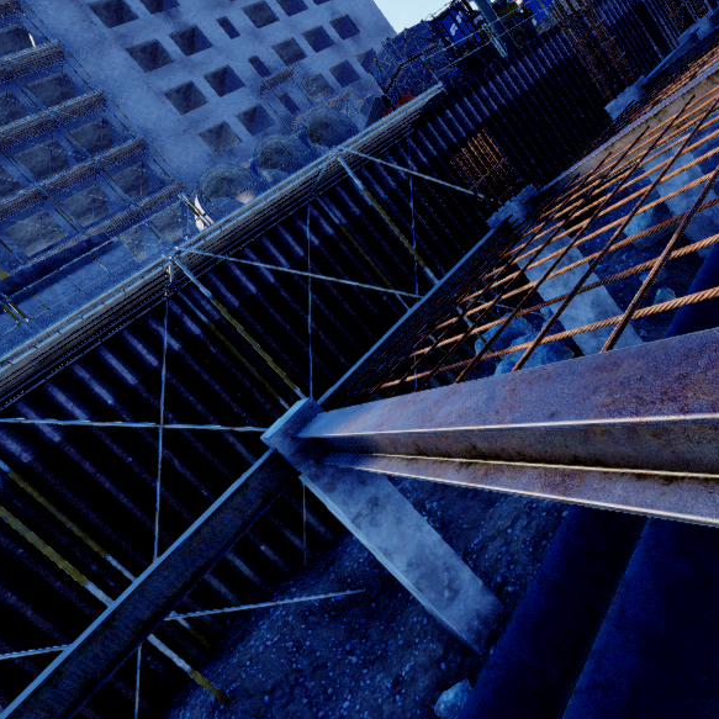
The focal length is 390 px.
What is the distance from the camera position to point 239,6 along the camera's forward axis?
125ft

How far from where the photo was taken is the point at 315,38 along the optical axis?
142 ft

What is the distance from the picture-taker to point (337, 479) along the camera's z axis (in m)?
4.15

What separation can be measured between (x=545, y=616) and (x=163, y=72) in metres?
43.7

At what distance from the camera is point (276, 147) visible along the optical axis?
10.7 m

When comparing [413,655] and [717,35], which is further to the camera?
[717,35]

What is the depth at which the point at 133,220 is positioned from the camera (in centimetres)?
3049

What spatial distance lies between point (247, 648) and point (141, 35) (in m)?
44.4

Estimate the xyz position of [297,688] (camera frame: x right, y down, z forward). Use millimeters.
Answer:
(-897, 4831, 5614)

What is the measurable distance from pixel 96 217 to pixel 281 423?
128 feet

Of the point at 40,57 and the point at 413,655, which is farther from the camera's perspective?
the point at 40,57

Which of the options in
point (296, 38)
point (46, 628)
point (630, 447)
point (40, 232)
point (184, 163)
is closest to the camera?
point (630, 447)

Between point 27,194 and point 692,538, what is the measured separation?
120ft

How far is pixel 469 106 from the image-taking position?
12650 millimetres

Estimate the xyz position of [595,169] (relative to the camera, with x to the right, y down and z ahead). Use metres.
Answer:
(2.87, -2.30, 4.83)

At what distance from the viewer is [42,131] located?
96.0 ft

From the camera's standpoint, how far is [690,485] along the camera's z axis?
1079mm

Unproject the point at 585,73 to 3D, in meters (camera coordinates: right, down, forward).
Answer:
(8.92, -11.23, 15.79)

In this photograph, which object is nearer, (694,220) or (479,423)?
(479,423)

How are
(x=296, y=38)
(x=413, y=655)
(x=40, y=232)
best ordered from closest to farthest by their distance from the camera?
(x=413, y=655) → (x=40, y=232) → (x=296, y=38)

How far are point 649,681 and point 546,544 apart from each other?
302 cm

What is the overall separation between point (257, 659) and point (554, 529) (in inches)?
198

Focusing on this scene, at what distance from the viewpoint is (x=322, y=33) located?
42447mm
